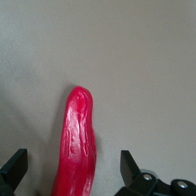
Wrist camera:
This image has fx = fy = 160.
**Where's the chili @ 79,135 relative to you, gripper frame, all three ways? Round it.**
1 centimetre right; 3 centimetres up; 2 centimetres back

